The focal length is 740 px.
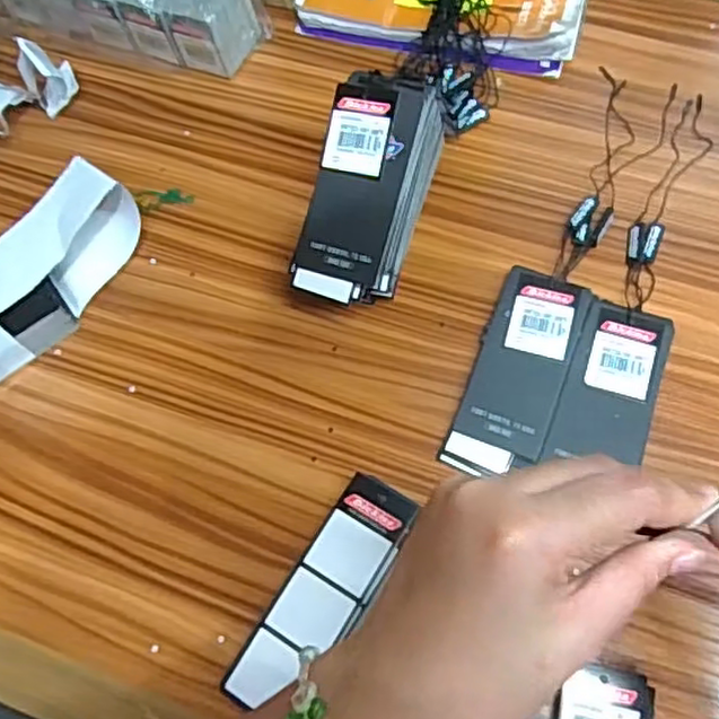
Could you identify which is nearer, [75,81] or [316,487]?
[316,487]

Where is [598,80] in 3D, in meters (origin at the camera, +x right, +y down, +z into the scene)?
(0.169, -0.197, 0.504)

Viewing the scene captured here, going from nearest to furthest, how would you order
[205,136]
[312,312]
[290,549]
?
[290,549]
[312,312]
[205,136]

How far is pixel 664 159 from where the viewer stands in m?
0.47

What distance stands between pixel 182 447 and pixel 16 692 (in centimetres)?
14.3

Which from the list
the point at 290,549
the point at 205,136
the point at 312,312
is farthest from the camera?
the point at 205,136

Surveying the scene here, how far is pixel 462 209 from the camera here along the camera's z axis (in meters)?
0.47

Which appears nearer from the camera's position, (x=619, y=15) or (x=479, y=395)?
(x=479, y=395)

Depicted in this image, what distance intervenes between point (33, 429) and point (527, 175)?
0.34 meters

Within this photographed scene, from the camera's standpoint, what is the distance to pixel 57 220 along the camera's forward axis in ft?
1.50

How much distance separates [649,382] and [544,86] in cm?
23.0

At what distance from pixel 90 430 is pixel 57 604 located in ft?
0.31

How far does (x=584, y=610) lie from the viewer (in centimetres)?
23.0

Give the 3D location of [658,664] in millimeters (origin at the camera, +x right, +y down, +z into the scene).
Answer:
(145, 147, 360)

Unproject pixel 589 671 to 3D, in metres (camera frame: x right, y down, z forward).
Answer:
(0.109, 0.146, 0.354)

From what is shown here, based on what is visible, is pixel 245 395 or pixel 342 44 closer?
pixel 245 395

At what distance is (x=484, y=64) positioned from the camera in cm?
51.5

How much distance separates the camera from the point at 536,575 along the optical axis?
20.9 cm

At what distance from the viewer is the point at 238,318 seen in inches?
18.22

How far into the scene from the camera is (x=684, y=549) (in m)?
0.24

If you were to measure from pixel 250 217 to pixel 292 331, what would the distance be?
0.308 feet

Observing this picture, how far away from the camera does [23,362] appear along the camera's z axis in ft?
1.51

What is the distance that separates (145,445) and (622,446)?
0.27 meters
